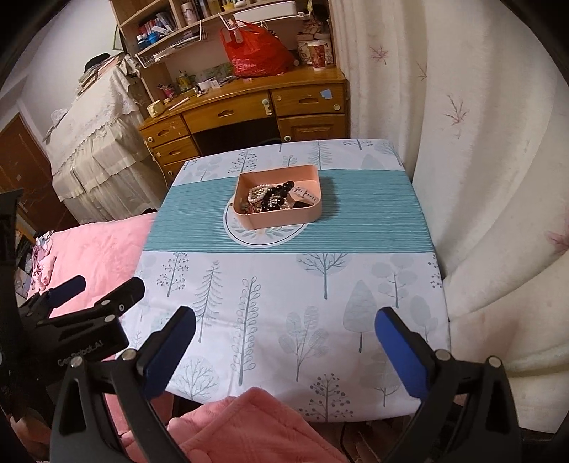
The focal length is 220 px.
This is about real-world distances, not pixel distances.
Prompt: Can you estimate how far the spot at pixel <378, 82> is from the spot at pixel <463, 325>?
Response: Just about 25.2 inches.

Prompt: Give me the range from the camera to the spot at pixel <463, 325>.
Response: Roughly 9.0 inches.

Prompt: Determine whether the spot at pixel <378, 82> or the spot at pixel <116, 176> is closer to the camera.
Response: I'd say the spot at pixel <378, 82>.

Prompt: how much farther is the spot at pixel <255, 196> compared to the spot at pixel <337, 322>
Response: Around 6.2 inches, I think.

